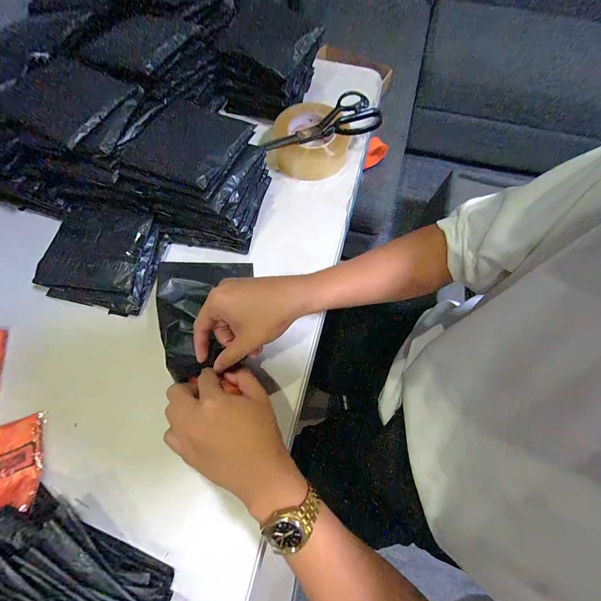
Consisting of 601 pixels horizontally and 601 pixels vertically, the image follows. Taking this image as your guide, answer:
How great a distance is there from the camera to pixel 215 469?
10.83 inches

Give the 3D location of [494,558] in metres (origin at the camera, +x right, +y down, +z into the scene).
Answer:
(0.176, 0.234, 0.259)

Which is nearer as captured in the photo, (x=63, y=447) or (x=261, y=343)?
(x=261, y=343)

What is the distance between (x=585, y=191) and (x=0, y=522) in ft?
2.102

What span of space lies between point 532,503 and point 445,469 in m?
0.117

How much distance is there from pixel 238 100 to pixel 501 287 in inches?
21.28

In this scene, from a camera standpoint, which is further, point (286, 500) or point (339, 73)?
point (339, 73)

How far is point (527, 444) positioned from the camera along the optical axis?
0.240 meters

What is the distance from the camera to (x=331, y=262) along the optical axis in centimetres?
56.5

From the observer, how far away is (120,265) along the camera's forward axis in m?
0.413

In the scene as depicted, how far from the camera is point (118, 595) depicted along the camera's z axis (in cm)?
28.4

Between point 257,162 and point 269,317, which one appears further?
point 257,162

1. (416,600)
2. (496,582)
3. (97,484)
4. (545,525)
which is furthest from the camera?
(97,484)

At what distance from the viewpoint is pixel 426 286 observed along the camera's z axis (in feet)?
1.224

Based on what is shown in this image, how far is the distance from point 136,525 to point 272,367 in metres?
0.239

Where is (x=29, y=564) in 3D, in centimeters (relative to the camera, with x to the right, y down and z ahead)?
(-26.4, 25.7, 27.8)

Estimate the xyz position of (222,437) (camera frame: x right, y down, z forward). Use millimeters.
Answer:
(-75, 131, 274)

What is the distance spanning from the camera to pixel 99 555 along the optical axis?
299 mm

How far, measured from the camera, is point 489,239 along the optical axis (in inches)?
11.94

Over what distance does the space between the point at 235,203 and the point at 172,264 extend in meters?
0.127

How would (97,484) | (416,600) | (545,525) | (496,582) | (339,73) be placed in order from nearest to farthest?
1. (545,525)
2. (496,582)
3. (416,600)
4. (97,484)
5. (339,73)

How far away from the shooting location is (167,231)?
1.484ft

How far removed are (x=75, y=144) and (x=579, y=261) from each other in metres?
0.548
